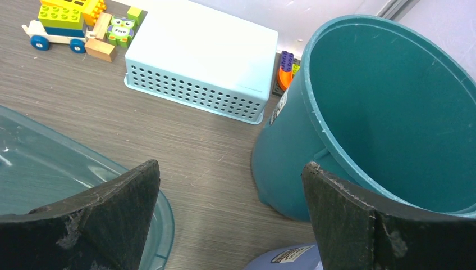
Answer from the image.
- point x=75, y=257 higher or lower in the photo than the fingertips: lower
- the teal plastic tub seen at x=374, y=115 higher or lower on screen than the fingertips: higher
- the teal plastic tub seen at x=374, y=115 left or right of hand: right
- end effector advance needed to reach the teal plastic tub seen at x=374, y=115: 198 mm
